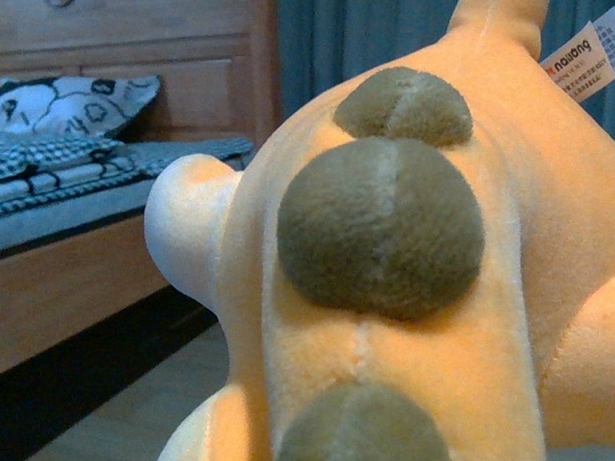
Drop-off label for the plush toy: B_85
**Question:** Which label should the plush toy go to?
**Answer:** The plush toy should go to B_85.

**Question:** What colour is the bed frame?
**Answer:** The bed frame is brown.

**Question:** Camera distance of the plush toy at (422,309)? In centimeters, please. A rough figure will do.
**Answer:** About 6 cm.

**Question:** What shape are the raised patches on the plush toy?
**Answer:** They are rounded, like puffy ovals.

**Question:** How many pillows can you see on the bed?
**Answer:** There is one pillow visible on the bed.

